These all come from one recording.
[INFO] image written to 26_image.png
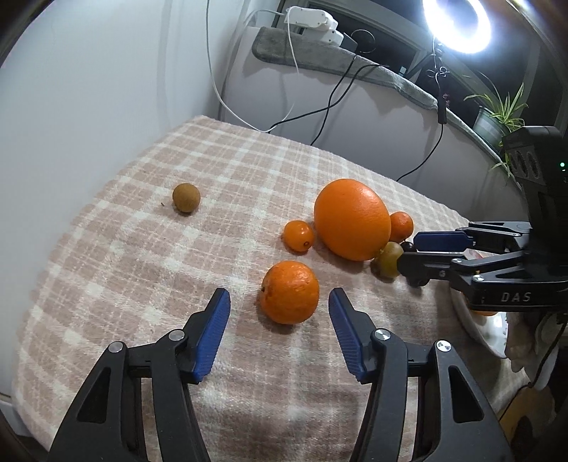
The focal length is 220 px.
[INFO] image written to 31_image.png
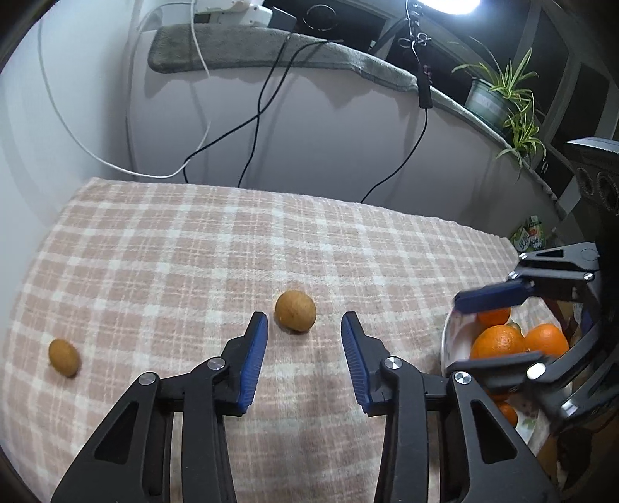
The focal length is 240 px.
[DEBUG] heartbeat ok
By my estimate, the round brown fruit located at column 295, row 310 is 0.156 m from the camera.
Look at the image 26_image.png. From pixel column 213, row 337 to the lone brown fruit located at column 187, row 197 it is 0.125 m.
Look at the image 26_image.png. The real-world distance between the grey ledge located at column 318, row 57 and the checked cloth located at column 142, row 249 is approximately 0.462 m.
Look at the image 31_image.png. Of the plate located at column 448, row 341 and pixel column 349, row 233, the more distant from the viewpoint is pixel column 349, row 233.
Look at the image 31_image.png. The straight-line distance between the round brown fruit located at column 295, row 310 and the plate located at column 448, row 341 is 0.133 m.
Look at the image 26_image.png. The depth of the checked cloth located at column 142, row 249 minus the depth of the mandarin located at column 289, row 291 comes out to 0.023 m.
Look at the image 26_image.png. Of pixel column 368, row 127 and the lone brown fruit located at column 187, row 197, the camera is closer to the lone brown fruit located at column 187, row 197.
